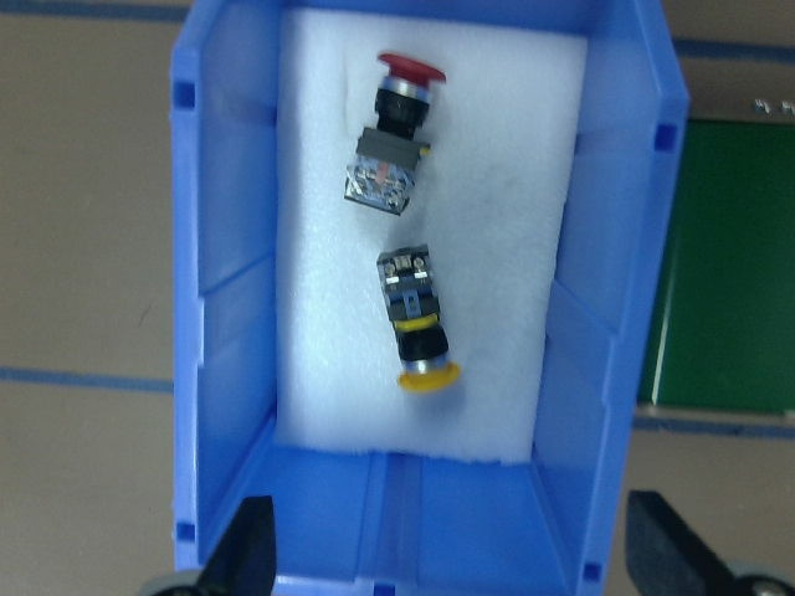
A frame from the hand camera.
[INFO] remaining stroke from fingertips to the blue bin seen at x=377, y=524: 139 mm
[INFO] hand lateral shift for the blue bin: 26 mm left
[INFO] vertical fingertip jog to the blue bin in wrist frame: 78 mm down
